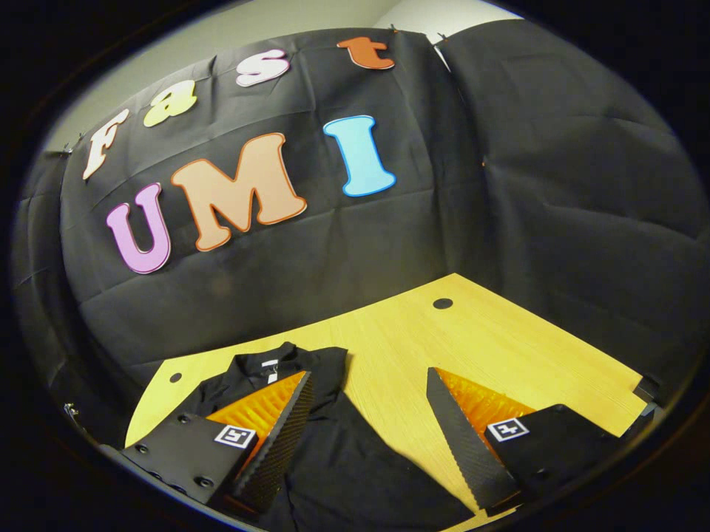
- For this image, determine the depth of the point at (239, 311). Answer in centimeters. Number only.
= 68.0
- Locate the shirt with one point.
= (343, 458)
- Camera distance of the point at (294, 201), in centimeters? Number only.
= 65.5
